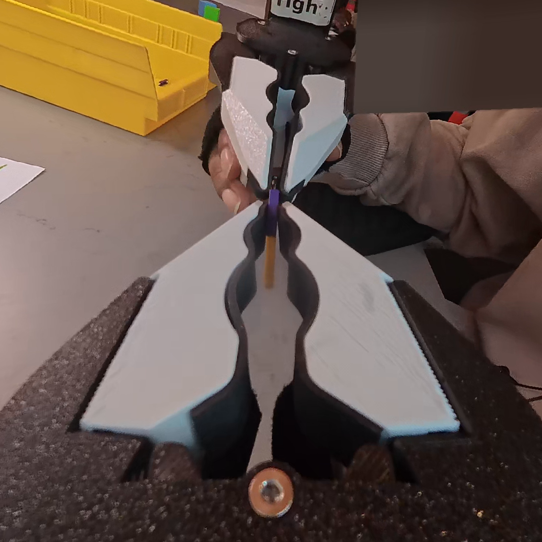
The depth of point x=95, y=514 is 5.2cm.
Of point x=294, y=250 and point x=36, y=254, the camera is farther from point x=36, y=254.
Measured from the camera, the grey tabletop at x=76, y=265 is 28.4cm away.
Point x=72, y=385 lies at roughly 7.3cm from the camera.
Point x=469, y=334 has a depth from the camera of 34.4cm.
